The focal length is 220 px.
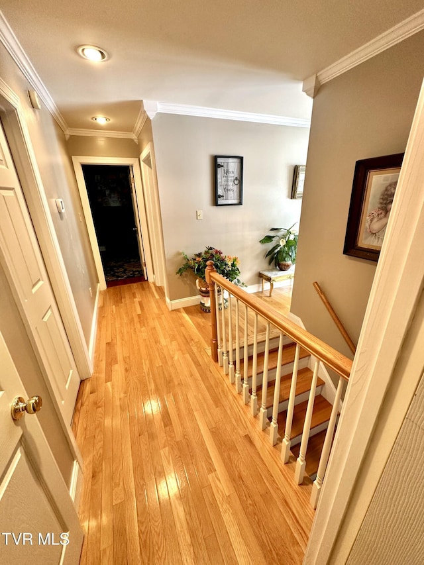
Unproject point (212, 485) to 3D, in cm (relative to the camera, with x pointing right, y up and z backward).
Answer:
(0, -113, -121)

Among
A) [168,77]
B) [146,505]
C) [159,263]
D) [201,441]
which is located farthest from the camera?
[159,263]

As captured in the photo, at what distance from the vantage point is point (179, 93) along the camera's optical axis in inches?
82.4

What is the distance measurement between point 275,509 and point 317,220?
6.93 ft

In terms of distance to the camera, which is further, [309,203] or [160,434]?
[309,203]

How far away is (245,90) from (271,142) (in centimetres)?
104

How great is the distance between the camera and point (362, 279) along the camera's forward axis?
5.68 ft

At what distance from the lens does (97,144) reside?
316cm

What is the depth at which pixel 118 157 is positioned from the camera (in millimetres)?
3303

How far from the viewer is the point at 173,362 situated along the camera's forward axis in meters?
2.09

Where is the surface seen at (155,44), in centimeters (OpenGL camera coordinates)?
(-37, 154, -140)

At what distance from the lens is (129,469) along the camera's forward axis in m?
1.29

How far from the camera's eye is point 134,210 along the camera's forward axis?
3975 millimetres

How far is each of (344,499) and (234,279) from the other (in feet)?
8.20

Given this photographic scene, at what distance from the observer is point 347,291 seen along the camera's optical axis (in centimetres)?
186

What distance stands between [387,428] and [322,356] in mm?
344

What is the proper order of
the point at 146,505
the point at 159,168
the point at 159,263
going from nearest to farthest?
1. the point at 146,505
2. the point at 159,168
3. the point at 159,263

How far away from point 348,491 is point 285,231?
3.31 metres

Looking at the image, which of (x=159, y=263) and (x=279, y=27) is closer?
(x=279, y=27)

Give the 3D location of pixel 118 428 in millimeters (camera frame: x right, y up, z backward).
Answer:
(-652, -1025, -1521)

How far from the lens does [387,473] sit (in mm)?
507

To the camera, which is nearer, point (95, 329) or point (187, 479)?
point (187, 479)

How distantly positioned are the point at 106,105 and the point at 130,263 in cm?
383
